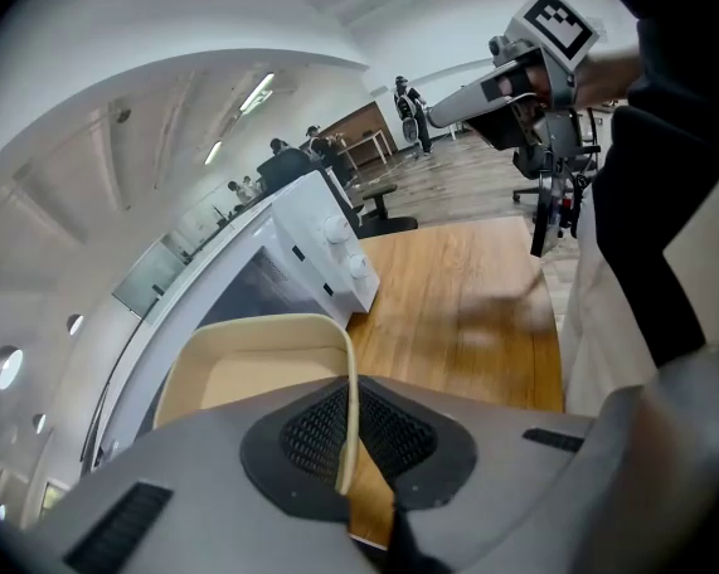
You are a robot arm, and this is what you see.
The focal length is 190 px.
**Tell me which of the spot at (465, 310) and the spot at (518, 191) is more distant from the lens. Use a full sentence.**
Of the spot at (465, 310) and the spot at (518, 191), the more distant from the viewpoint is the spot at (518, 191).

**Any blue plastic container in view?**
No

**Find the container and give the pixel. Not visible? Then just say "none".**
(244, 368)

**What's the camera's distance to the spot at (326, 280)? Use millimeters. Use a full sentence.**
Measured from the camera, the spot at (326, 280) is 300 mm away.

